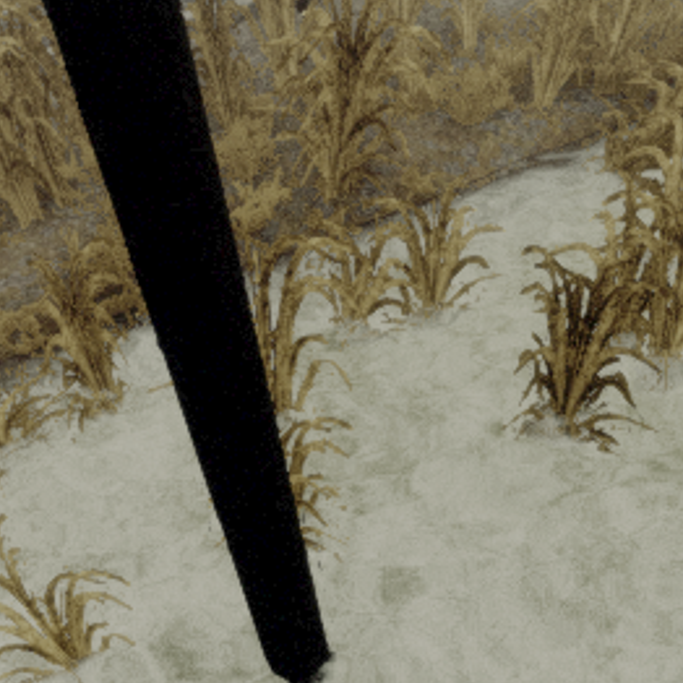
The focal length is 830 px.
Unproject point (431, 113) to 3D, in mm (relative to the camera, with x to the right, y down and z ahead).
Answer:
(773, -1929, 6946)

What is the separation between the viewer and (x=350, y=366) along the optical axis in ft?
19.0

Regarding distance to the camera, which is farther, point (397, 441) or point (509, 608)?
point (397, 441)

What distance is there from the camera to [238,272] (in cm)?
225

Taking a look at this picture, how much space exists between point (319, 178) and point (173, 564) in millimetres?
2980

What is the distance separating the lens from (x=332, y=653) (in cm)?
436

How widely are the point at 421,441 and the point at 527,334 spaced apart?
49.2 inches

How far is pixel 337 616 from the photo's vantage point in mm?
4501

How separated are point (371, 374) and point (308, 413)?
1.75 ft

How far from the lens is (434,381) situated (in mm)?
5660

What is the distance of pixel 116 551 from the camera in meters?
4.89

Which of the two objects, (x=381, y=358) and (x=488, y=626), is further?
(x=381, y=358)

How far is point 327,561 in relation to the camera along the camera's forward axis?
4736 mm

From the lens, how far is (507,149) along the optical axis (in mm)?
6682

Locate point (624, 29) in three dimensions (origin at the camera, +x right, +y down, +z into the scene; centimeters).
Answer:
(240, -263, 687)

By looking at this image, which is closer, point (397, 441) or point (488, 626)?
point (488, 626)

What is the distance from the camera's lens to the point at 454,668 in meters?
4.25

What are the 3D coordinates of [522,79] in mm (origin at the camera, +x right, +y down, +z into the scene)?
(1589, -2285, 7130)

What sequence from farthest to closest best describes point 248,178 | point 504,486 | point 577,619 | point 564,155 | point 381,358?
point 564,155
point 248,178
point 381,358
point 504,486
point 577,619

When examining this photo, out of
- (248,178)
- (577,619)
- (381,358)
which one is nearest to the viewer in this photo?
(577,619)

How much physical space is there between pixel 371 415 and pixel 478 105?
2.77 metres

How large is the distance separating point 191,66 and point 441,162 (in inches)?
194

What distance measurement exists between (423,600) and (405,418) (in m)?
1.28
